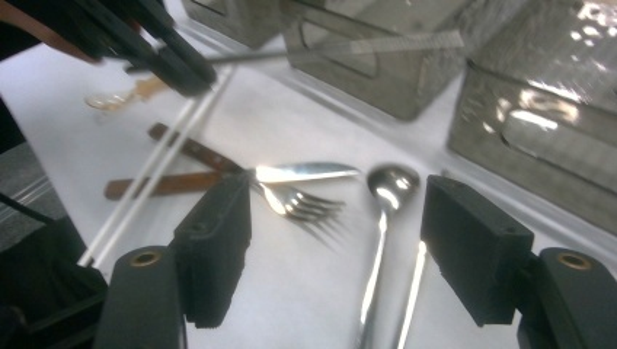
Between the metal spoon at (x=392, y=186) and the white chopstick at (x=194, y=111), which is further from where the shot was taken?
the white chopstick

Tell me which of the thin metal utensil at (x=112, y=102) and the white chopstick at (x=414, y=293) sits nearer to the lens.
the white chopstick

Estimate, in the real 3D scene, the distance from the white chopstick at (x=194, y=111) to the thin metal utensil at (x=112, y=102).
about 10.0 centimetres

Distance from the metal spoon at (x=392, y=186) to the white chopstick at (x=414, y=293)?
about 7.4 centimetres

